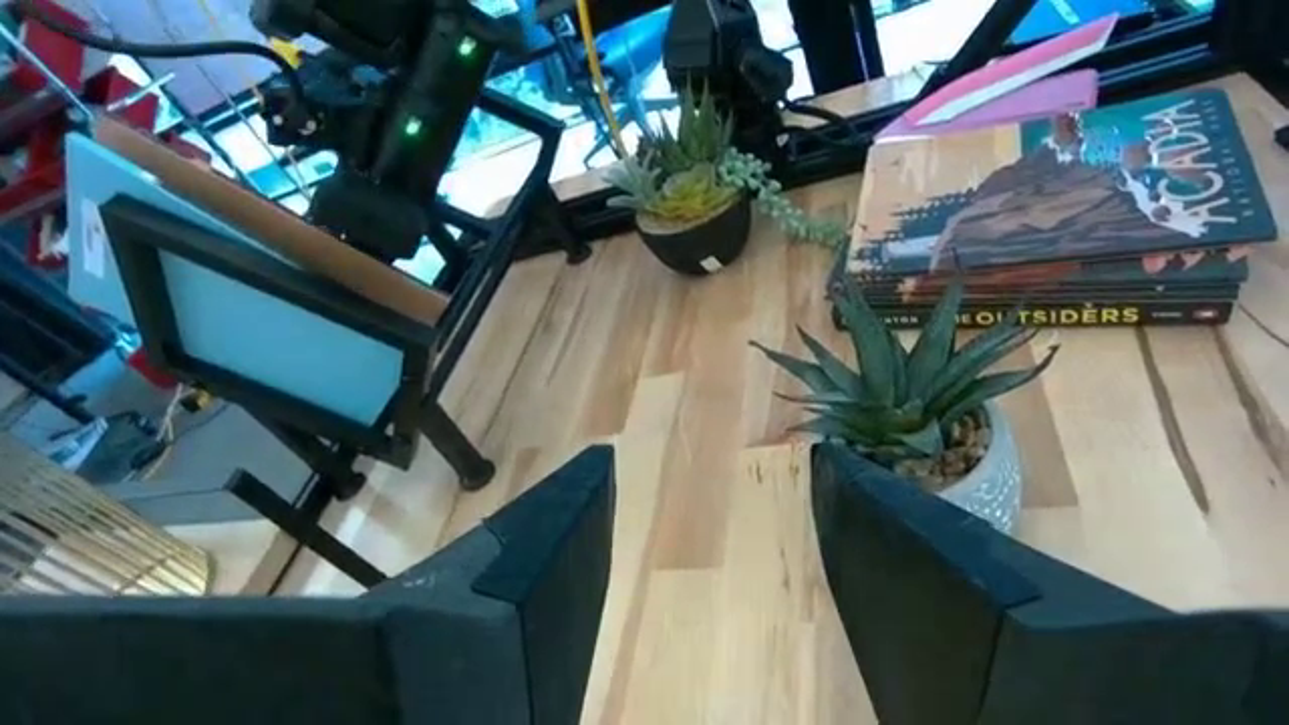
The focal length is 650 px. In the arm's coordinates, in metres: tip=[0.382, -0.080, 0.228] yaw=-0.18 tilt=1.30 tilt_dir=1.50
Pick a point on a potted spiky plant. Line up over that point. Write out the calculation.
Potted spiky plant: pixel (907, 409)
Going straight down, the gripper lands: below the image
Gap right in the image ≈ 0.056 m
Gap up in the image ≈ 0.142 m
Image right, in the arm's axes = (cos(yaw), sin(yaw)) = (cos(-0.18), sin(-0.18)) = (0.984, -0.179)
Image up, in the arm's axes = (-sin(yaw), cos(yaw)) = (0.179, 0.984)
Move = gap right × image right + gap up × image up = 0.056 × (0.984, -0.179) + 0.142 × (0.179, 0.984) = (0.081, 0.130) m
Goal = tip + move = (0.382, -0.080) + (0.081, 0.130) = (0.463, 0.050) m
Length of the move = √(0.081² + 0.130²) = 0.153 m
Already lined up (within 0.02 m)? 0.153 ≥ 0.02, so no
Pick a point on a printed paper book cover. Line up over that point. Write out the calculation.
Printed paper book cover: pixel (1120, 180)
Going straight down, the gripper lands: below the image
Gap right in the image ≈ 0.237 m
Gap up in the image ≈ 0.316 m
Image right, in the arm's axes = (cos(yaw), sin(yaw)) = (cos(-0.18), sin(-0.18)) = (0.984, -0.179)
Image up, in the arm's axes = (-sin(yaw), cos(yaw)) = (0.179, 0.984)
Move = gap right × image right + gap up × image up = 0.237 × (0.984, -0.179) + 0.316 × (0.179, 0.984) = (0.290, 0.269) m
Goal = tip + move = (0.382, -0.080) + (0.290, 0.269) = (0.672, 0.189) m
Length of the move = √(0.290² + 0.269²) = 0.396 m
Already lined up (within 0.02 m)? 0.396 ≥ 0.02, so no
